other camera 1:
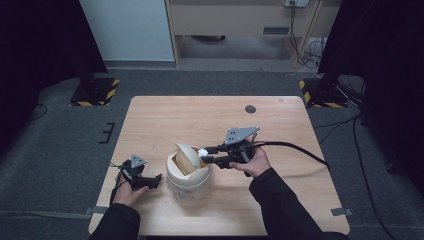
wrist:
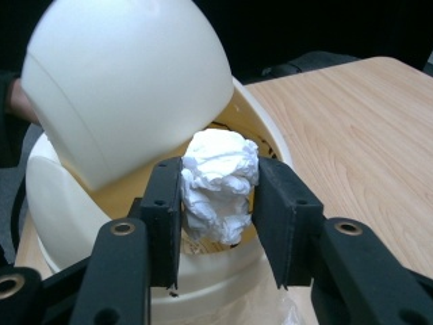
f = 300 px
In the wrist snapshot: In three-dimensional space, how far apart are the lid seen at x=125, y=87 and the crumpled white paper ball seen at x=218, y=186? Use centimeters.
4.9 centimeters
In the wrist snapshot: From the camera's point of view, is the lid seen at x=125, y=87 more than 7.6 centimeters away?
yep
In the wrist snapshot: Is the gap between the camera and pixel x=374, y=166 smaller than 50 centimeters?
yep
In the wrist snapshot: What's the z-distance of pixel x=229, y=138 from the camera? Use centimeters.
10.0 centimeters
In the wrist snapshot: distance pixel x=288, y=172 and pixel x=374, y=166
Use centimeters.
29.5 centimeters
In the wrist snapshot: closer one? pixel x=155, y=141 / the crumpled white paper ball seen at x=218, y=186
the crumpled white paper ball seen at x=218, y=186
